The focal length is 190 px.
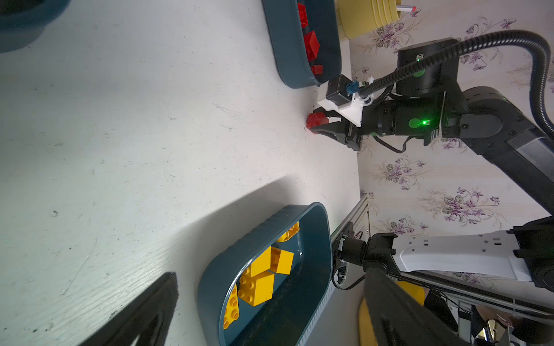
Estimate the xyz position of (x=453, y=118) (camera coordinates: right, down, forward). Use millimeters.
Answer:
(244, -66, 263)

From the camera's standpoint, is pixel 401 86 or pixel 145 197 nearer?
pixel 145 197

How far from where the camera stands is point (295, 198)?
392 millimetres

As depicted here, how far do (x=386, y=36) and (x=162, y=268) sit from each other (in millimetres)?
840

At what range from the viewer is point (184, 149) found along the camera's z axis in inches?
8.60

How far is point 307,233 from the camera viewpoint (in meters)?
0.384

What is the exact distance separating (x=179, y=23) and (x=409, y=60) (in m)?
0.296

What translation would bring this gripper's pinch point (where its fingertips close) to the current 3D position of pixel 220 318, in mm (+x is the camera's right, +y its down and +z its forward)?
(-48, 77, 85)

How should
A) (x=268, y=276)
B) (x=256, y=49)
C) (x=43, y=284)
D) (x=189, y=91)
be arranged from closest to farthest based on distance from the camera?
(x=43, y=284), (x=189, y=91), (x=268, y=276), (x=256, y=49)

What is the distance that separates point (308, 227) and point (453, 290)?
0.675m

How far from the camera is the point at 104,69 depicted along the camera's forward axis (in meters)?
0.165

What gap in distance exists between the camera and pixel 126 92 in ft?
0.582

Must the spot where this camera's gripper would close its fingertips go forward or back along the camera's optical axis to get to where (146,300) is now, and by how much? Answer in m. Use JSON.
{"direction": "back", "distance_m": 0.021}

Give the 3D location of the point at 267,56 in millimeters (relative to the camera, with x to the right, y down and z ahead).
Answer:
(-10, -179, 325)

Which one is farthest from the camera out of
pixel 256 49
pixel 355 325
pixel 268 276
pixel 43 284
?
pixel 355 325

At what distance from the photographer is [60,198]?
0.146 metres

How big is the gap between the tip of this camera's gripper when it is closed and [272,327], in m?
0.269

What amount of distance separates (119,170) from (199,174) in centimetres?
7.7

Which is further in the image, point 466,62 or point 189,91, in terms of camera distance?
point 466,62

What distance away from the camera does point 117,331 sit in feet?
0.200

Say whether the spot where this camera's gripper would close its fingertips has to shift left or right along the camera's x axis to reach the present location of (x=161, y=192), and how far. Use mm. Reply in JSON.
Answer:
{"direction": "left", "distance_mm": 114}

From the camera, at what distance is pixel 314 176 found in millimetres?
453

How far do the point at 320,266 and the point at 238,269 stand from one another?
23.6 centimetres

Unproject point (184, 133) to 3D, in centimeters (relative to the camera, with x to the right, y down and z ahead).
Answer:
(-10.0, -3.9, 21.8)

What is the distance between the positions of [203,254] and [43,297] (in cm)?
12.7

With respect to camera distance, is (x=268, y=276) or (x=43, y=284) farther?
(x=268, y=276)

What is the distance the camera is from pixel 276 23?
307 mm
